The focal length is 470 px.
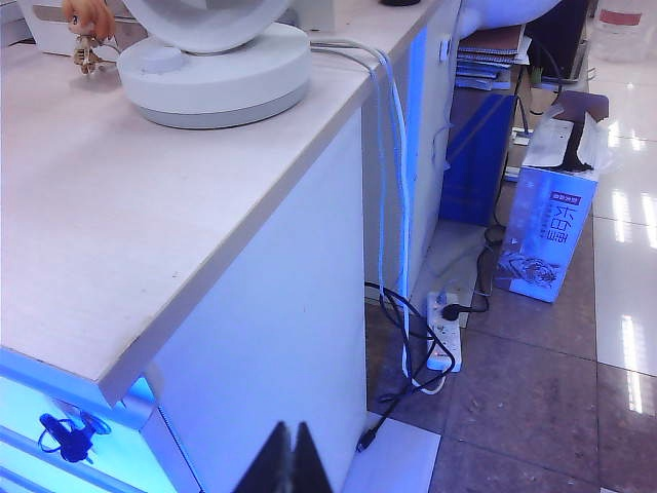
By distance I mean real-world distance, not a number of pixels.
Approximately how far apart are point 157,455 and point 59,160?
0.929 feet

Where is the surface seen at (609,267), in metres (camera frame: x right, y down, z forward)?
(0.808, 0.066, 1.379)

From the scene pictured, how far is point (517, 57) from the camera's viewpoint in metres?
1.24

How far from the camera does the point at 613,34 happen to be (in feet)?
8.46

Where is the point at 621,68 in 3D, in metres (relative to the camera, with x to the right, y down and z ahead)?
(1.566, -0.963, 2.550)

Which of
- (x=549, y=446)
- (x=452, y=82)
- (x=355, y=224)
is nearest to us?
(x=355, y=224)

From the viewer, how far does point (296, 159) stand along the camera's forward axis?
417 millimetres

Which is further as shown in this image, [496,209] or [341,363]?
[496,209]

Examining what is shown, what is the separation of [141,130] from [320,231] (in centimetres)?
21.7

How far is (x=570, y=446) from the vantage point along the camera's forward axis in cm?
97.6

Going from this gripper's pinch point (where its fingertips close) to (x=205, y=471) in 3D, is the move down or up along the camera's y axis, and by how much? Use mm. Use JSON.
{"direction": "down", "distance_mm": 148}

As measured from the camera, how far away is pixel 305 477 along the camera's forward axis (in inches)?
3.19

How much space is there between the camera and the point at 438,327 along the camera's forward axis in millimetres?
1204

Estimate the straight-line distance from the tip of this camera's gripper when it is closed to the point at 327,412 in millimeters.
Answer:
663

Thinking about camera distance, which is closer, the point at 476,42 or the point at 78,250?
the point at 78,250

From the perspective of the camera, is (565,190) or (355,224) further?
(565,190)

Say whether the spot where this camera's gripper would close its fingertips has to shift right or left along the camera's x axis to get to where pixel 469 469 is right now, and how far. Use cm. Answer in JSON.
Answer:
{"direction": "right", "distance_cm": 28.3}

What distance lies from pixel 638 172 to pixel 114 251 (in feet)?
6.41

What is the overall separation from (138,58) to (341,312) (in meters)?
0.42

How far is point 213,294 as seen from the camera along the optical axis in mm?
347

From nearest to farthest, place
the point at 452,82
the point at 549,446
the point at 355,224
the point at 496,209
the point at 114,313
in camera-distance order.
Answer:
the point at 114,313 → the point at 355,224 → the point at 549,446 → the point at 452,82 → the point at 496,209

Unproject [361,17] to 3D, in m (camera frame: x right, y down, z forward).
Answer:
(0.044, -0.362, 0.749)

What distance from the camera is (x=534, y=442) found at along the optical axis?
0.99 metres

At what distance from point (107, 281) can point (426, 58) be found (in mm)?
773

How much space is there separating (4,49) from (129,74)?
417 mm

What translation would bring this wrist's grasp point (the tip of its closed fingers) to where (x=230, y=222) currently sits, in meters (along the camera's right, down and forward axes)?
(-0.068, -0.054, 0.251)

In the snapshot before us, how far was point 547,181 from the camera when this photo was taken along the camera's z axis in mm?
1068
